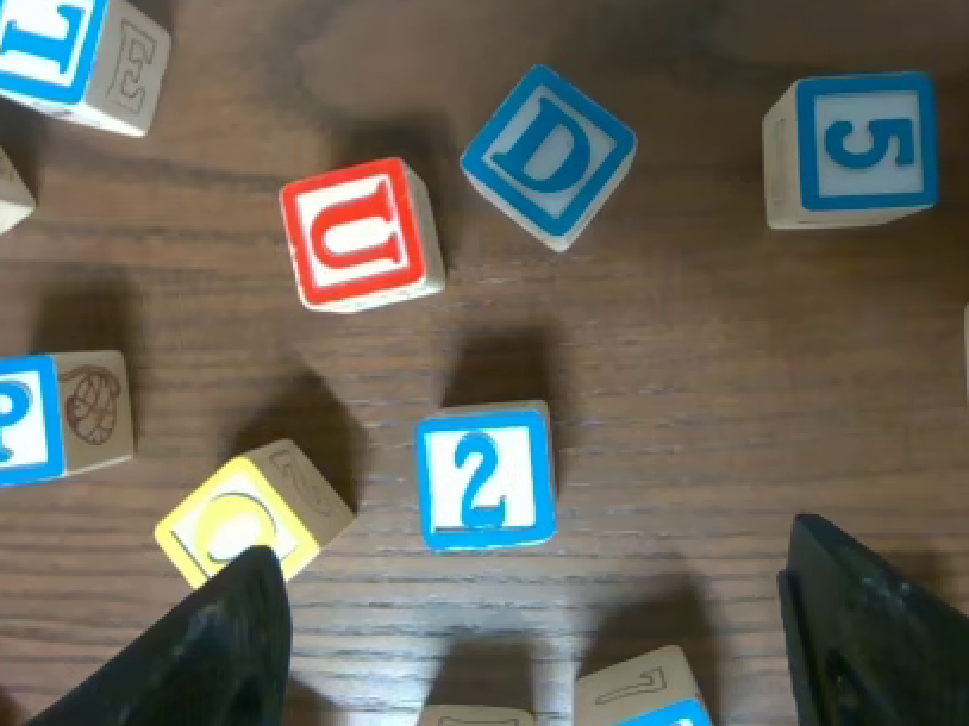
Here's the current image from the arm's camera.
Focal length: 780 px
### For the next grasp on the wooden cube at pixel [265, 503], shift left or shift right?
left

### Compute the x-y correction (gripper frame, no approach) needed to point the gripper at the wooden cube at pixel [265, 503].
left by 5.7 centimetres, down by 4.1 centimetres

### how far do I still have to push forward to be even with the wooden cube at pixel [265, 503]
7.1 centimetres

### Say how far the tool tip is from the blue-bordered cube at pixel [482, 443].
8.0 centimetres

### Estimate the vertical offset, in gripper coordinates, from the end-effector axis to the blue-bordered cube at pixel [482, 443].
down by 2.7 centimetres

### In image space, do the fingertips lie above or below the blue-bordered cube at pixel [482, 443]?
below

